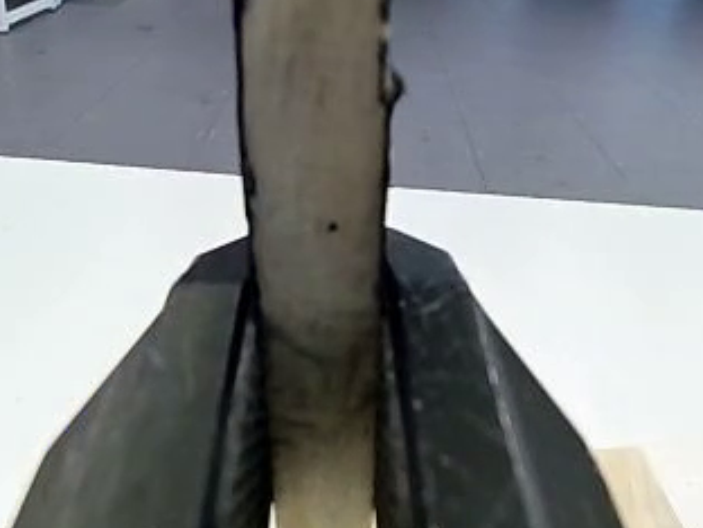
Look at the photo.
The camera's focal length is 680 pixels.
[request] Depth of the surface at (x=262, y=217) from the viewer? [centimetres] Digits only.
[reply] 6.6
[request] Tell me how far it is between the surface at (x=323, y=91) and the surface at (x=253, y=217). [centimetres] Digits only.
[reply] 1.5
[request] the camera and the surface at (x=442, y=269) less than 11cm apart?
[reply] yes
